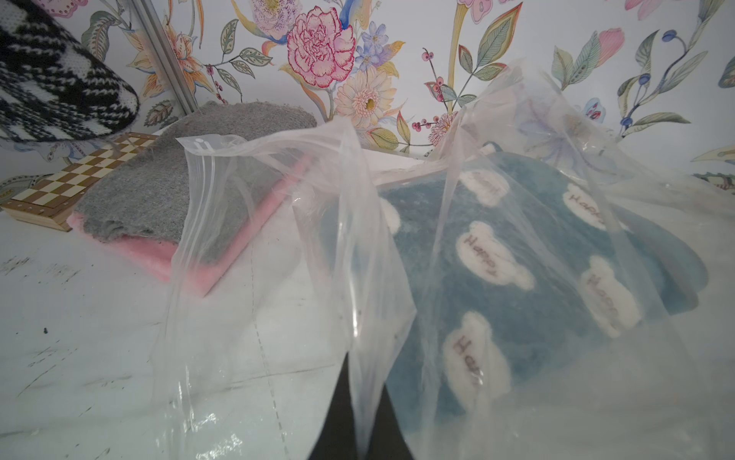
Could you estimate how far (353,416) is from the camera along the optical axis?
0.217 feet

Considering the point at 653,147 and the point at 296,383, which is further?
the point at 653,147

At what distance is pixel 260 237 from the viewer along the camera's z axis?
1.149 ft

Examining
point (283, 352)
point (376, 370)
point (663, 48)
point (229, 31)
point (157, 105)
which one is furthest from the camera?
point (157, 105)

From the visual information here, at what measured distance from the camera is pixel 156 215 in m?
0.30

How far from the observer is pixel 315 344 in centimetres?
26.3

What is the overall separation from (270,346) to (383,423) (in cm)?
23.5

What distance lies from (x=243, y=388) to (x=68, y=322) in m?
0.24

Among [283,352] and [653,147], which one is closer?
[283,352]

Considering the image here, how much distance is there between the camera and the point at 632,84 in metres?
0.37

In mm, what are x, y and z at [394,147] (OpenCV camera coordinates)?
(79, -151, 566)

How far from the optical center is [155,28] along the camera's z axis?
618 mm

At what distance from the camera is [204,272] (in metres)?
0.30

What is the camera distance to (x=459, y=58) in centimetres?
43.1

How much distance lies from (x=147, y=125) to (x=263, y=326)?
2.228 ft

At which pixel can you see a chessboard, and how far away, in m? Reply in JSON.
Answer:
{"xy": [79, 179], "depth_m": 0.451}

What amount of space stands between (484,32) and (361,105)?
0.24 meters

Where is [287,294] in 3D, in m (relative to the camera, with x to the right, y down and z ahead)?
(-0.084, 0.080, 0.301)
